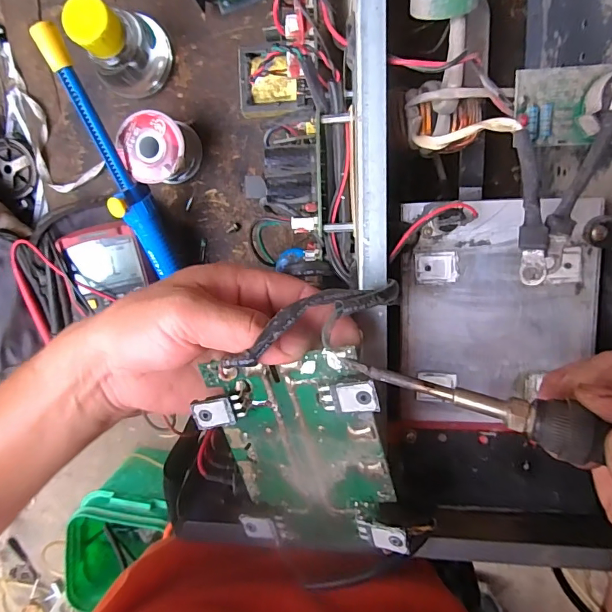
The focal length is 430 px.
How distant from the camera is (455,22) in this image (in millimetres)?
239

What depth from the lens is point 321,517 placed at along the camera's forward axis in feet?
0.88

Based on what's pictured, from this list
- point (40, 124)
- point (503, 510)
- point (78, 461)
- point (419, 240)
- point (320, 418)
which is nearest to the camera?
point (320, 418)

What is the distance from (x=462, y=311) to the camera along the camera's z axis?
11.89 inches

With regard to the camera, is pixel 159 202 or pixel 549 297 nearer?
pixel 549 297

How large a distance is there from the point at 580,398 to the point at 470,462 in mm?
150

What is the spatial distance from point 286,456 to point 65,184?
1.218ft

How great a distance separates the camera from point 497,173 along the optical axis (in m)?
0.42

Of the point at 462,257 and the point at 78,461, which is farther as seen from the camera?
the point at 78,461

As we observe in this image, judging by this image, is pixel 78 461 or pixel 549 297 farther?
pixel 78 461

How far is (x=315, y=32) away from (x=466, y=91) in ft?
0.31

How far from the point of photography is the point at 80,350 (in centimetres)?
22.7

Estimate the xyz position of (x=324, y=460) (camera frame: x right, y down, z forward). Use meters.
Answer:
(0.008, 0.081, 0.247)

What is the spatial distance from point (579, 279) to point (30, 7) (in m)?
0.54

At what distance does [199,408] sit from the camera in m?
0.23

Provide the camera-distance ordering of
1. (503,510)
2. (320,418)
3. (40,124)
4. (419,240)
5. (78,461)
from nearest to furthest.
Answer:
1. (320,418)
2. (419,240)
3. (503,510)
4. (40,124)
5. (78,461)

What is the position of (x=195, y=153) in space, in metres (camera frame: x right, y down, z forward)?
(-0.115, -0.159, 0.422)

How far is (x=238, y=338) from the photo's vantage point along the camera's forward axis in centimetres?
20.5

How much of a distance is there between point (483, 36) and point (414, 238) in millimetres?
207

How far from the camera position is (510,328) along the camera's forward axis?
30.4 centimetres

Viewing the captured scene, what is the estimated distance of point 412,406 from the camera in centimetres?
31.1

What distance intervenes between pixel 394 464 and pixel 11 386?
0.25m

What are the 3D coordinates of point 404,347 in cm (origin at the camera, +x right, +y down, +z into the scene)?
(6.5, 2.6, 30.8)
